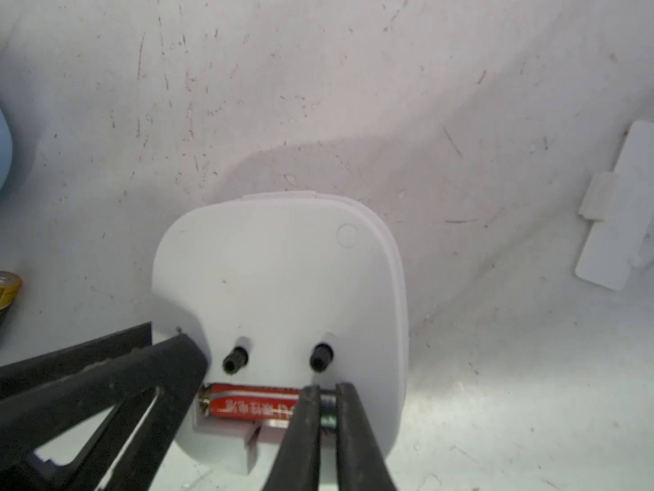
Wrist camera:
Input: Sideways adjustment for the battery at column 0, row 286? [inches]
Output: 6.9 in left.
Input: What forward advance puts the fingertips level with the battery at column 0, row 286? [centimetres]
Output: 6.7 cm.
